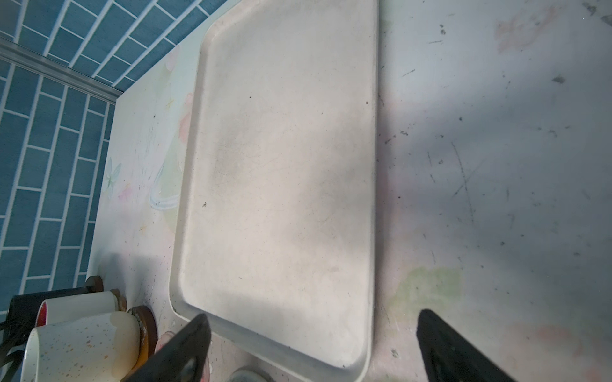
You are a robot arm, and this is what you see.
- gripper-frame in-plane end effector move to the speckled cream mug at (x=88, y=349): left by 268mm / down by 179mm
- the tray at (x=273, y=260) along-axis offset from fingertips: 99mm
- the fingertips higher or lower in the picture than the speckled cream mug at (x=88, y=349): higher
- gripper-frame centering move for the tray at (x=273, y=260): left by 35mm / down by 55mm
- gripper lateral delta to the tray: left by 35mm
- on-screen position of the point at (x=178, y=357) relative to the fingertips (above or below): below
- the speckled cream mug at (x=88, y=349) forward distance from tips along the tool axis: 96mm
